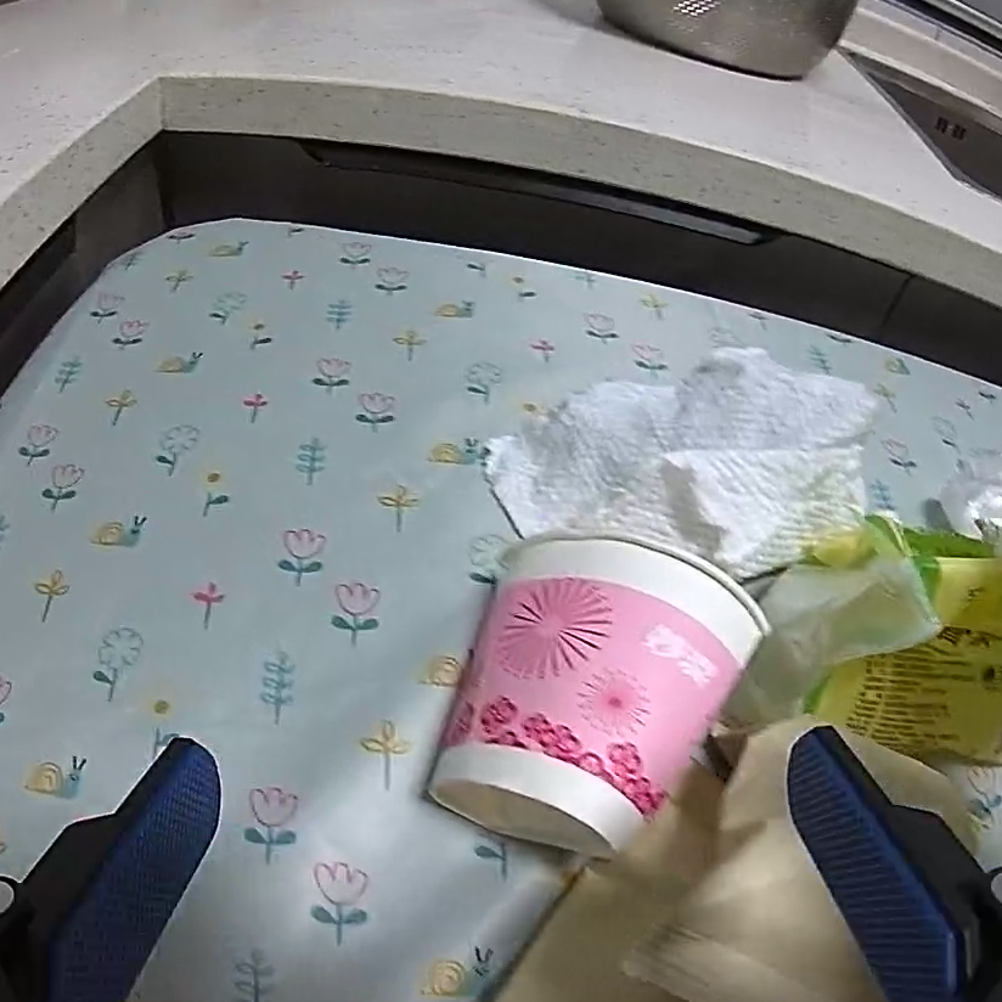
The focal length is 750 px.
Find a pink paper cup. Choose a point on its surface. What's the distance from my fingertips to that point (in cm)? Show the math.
Where the fingertips would meet: at (496, 720), depth ≈ 13.1 cm
Pink paper cup: at (613, 648), depth ≈ 19.8 cm
Ahead = object depth - fingertip depth = 19.8 - 13.1 = 6.7 cm
Right of the fingertips ≈ 3.1 cm
Down from the fingertips ≈ -0.2 cm
Straight-line distance = √(ahead² + right² + down²) = √(6.7² + 3.1² + (-0.2)²) = 7.4 cm
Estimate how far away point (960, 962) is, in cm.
6.1
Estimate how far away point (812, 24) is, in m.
0.472
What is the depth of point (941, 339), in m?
0.461
